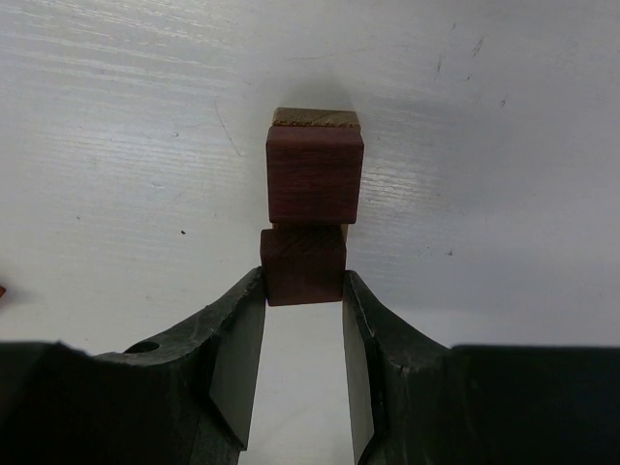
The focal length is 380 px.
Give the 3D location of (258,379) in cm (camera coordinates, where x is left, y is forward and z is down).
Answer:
(3.7, 23.2, 9.1)

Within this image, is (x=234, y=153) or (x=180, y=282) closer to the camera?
(x=234, y=153)

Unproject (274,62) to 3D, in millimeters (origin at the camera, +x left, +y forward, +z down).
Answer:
(15, 126, -56)

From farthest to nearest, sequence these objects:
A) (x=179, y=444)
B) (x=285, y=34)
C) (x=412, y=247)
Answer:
(x=412, y=247), (x=285, y=34), (x=179, y=444)

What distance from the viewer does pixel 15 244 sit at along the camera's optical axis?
167 millimetres

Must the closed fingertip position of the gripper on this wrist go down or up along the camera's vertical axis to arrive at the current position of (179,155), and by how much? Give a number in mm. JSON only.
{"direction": "up", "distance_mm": 47}

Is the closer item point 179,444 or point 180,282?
point 179,444

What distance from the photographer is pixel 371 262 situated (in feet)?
0.588

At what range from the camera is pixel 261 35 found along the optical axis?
0.121 metres

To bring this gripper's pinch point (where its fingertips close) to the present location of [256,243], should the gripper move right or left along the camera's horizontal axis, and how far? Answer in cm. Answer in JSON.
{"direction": "left", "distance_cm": 2.2}

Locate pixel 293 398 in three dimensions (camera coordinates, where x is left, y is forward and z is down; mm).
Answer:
(17, 245, 109)

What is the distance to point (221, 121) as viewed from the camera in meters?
0.138

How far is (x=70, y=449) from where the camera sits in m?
0.037

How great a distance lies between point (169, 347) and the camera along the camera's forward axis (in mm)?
74

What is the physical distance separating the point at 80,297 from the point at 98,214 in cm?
5.5

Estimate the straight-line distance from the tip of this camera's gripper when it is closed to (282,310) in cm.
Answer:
5.4

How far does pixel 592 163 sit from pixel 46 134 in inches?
8.32

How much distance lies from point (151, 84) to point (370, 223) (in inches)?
3.92

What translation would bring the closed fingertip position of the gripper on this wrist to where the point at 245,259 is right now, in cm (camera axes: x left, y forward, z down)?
(2.8, 2.7, -0.6)

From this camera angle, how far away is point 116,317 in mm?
196

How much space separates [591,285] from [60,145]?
249mm

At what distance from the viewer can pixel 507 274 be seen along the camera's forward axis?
18.6 centimetres

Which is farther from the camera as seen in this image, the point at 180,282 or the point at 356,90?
the point at 180,282

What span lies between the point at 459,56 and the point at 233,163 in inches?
3.51

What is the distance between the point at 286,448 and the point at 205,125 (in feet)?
0.819

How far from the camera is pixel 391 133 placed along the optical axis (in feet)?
0.467

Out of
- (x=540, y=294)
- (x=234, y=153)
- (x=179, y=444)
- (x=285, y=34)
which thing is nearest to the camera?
(x=179, y=444)
